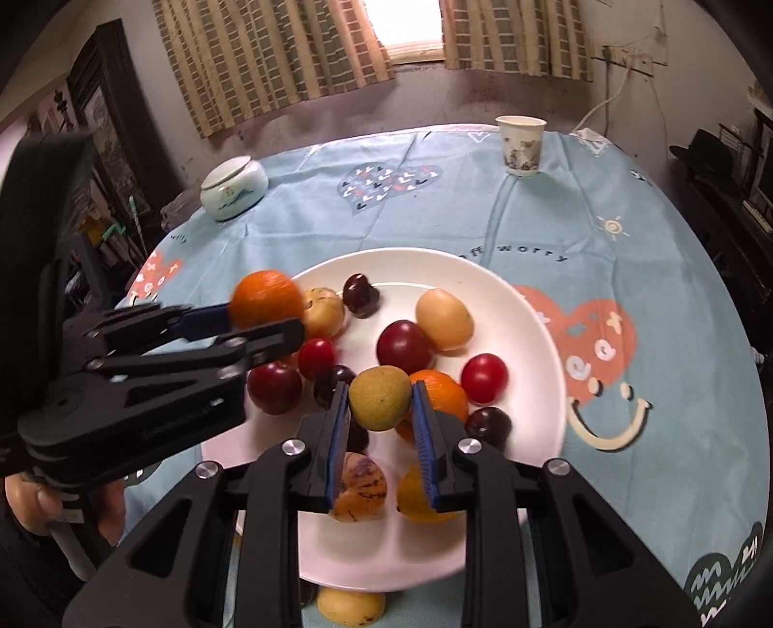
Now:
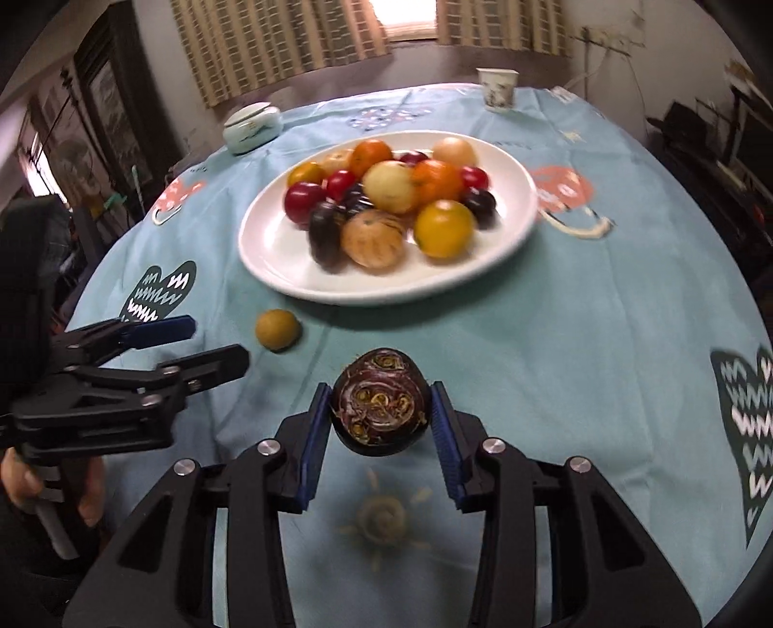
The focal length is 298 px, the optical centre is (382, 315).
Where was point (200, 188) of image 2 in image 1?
[177, 272]
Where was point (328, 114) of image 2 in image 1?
[318, 170]
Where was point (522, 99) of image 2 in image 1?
[547, 150]
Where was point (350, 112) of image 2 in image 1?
[342, 169]
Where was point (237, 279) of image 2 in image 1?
hidden
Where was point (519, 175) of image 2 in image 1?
[549, 368]
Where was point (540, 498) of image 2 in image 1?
on the gripper
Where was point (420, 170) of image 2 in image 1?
hidden
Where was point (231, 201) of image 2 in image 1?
hidden
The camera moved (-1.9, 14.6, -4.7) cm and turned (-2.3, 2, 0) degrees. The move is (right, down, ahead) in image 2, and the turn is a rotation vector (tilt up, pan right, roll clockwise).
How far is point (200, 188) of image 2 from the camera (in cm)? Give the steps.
Same point in image 1: (177, 272)
Lens distortion: too large to triangulate
Depth ≈ 43.7 cm
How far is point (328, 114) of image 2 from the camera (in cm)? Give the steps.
Same point in image 1: (318, 170)
Lens distortion: too large to triangulate
Depth ≈ 52.9 cm
